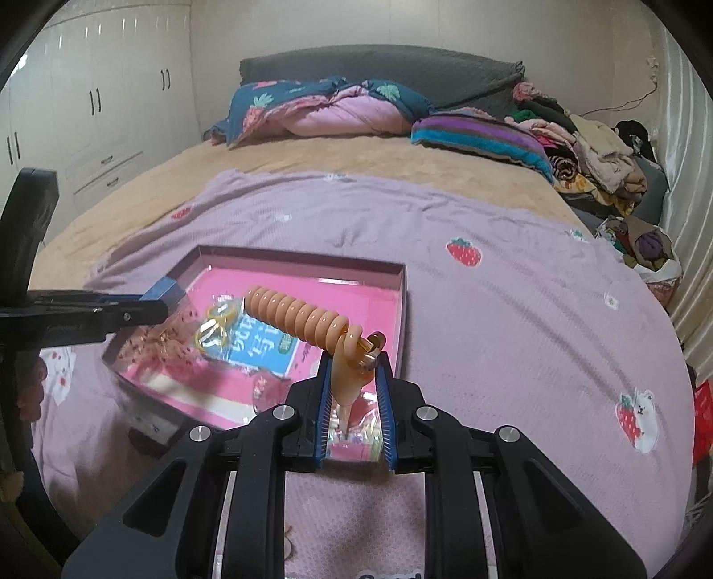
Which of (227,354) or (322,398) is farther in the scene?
(227,354)

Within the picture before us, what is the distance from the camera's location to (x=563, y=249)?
41.1cm

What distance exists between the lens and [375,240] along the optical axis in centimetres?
41.1

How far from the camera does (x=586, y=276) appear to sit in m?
0.345

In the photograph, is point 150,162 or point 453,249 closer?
point 453,249

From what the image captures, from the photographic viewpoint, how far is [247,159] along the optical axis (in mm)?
918

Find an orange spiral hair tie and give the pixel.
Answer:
(308, 321)

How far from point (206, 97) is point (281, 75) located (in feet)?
3.289

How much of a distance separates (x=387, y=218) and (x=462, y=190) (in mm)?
284

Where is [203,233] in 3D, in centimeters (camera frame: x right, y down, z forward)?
(-26.7, -10.6, 42.6)

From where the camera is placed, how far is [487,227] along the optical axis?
1.485 ft

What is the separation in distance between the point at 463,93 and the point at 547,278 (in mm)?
1723

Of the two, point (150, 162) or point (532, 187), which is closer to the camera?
point (532, 187)

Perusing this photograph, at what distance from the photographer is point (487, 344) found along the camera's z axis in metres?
0.264

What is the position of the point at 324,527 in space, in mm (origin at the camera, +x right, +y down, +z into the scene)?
(-22, 171, 144)

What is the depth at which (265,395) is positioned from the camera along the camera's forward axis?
19.9 centimetres

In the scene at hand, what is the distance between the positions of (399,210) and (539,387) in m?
0.382

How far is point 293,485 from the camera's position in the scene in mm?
168
